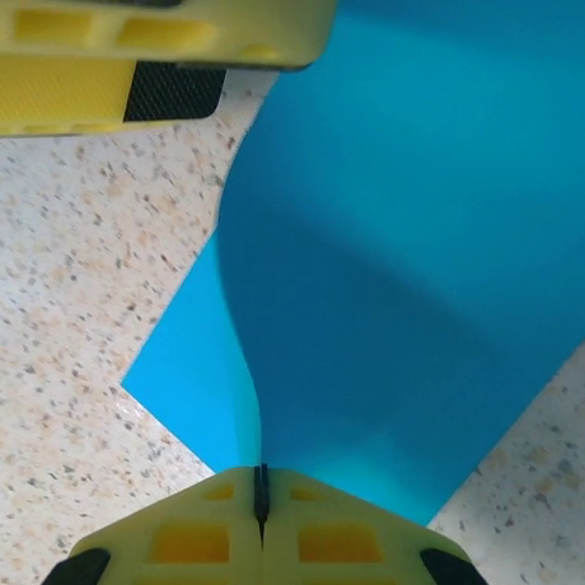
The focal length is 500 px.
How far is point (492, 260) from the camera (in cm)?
12.1
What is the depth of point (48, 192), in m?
0.176
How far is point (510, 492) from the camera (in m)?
0.119
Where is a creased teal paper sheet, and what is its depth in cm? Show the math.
Position in the image: (441, 200)
Edges: (267, 98), (572, 347)
Size in the image = √((572 − 267)² + (347 − 98)²) = 394 px
Actual size ≈ 10.4 cm
Depth = focal length × actual size / size in the image = 500 × 10.4 / 394 = 13.2 cm
